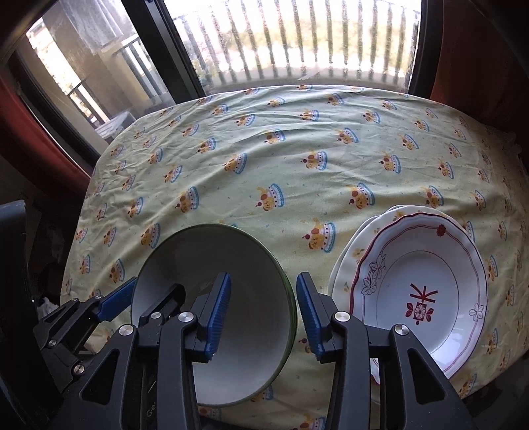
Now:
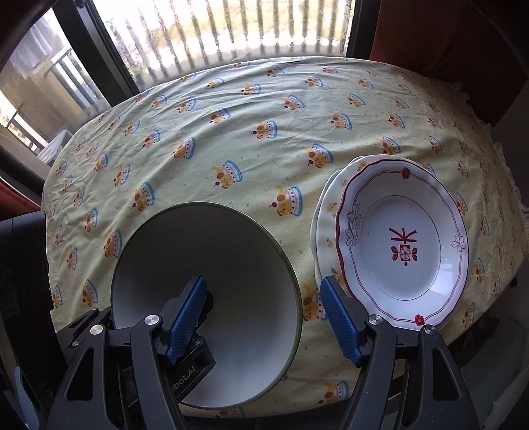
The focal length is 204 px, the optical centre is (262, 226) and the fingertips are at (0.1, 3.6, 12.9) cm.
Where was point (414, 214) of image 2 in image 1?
[440, 273]
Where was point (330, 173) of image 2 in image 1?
[367, 217]
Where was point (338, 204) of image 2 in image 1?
[364, 251]
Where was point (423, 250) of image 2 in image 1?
[438, 312]
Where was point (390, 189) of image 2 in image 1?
[421, 244]
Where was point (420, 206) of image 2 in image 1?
[448, 266]
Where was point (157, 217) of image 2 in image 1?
[193, 228]
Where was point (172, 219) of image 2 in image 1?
[205, 234]
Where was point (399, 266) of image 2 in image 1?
[410, 324]
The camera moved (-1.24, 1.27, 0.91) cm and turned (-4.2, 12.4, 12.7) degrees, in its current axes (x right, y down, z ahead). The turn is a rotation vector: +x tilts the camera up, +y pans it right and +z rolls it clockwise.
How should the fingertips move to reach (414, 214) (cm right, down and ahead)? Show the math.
Match in image 1: (440, 273)
Lens distortion: too large to triangulate
Estimated depth ~ 18.4 cm
Right of the camera ~ 17.2 cm
Down from the camera ~ -1.4 cm
From the fingertips = (right, down, depth) - fingertips = (17.2, -1.4, 18.4) - (0.1, 3.6, 12.9) = (17.1, -5.0, 5.5) cm
Between the fingers? no
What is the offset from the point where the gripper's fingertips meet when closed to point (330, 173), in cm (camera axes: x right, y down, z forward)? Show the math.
Match in image 1: (367, 217)
Lens distortion: too large to triangulate
Estimated depth ~ 23.3 cm
Right of the camera ~ 8.2 cm
Down from the camera ~ -6.4 cm
From the fingertips = (right, down, depth) - fingertips = (8.2, -6.4, 23.3) - (0.1, 3.6, 12.9) = (8.1, -10.0, 10.4) cm
Between the fingers? no
